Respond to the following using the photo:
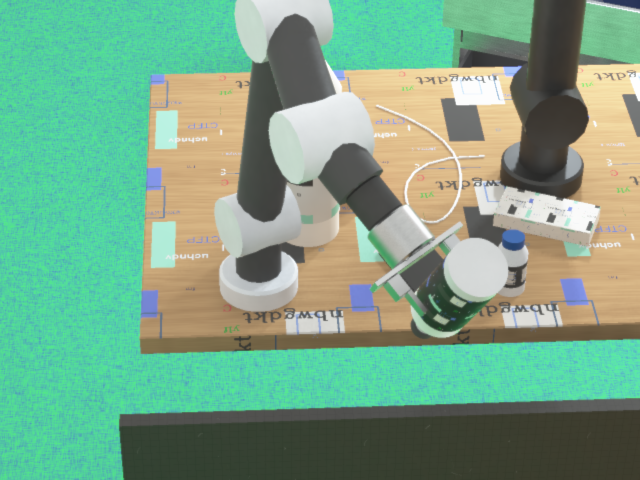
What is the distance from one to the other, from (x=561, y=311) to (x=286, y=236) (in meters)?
0.382

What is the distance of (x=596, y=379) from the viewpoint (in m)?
3.444

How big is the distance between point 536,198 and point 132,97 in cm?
200.4

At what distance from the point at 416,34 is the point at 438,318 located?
2.792 metres

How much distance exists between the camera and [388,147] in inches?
101.50

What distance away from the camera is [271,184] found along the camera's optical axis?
2144 millimetres

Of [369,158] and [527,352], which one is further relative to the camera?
[527,352]

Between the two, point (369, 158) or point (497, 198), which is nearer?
point (369, 158)

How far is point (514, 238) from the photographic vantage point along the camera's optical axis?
2258mm

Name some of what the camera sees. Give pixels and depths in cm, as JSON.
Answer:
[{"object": "box", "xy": [547, 216], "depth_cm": 240.3}]

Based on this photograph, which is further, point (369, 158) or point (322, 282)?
point (322, 282)

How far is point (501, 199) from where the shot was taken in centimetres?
243.4

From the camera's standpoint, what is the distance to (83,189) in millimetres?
3947

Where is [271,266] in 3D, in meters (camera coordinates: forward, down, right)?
(2.252, 0.035, -0.064)

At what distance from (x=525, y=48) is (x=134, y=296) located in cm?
103.8

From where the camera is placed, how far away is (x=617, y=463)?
2.021 m

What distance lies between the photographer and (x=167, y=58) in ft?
14.465

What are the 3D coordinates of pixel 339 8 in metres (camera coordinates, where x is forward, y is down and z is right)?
(4.622, -0.626, 0.053)
